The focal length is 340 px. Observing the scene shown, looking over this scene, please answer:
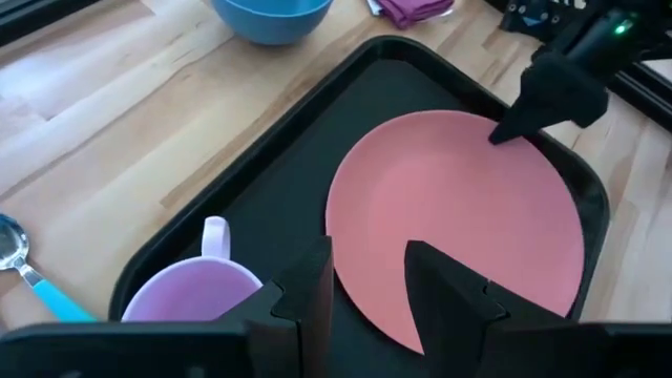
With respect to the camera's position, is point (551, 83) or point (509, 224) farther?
point (509, 224)

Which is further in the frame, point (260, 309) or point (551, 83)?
point (551, 83)

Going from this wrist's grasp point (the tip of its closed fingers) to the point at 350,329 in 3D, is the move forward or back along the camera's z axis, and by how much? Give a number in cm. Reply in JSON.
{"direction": "forward", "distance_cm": 19.1}

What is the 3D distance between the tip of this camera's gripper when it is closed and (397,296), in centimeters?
22.5

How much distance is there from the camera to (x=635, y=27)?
26.5 cm

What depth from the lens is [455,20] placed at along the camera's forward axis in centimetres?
50.0

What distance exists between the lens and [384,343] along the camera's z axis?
0.302 meters

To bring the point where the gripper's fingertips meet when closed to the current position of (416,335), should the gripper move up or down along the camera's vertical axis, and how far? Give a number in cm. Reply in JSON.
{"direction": "down", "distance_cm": 10.8}

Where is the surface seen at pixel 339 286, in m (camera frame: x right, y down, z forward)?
(0.001, 0.086, 0.312)

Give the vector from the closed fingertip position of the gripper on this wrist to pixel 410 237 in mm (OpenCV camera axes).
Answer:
(61, 26, 233)

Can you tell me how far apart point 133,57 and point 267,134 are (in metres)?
0.178

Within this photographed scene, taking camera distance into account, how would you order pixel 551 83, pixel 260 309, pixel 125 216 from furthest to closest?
pixel 125 216 → pixel 551 83 → pixel 260 309

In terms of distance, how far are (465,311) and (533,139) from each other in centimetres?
41.8

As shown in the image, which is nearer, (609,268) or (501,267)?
(501,267)

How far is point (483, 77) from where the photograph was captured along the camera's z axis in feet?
1.529

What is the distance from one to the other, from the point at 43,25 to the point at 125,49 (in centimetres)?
8.2

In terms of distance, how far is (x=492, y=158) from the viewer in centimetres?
37.9

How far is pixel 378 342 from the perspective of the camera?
0.301 metres

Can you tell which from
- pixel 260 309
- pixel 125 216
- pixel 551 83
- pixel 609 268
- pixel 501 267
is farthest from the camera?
pixel 609 268

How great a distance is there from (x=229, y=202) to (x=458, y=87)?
311mm

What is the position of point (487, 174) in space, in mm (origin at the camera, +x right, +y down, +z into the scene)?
(166, -20, 379)

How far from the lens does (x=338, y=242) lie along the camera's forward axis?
320mm

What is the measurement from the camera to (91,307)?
0.268 meters

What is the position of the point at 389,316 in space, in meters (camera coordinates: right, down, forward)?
(0.045, 0.112, 0.306)

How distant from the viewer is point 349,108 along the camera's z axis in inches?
15.45

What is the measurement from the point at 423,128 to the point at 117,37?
0.351 m

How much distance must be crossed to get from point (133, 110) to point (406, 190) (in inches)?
11.42
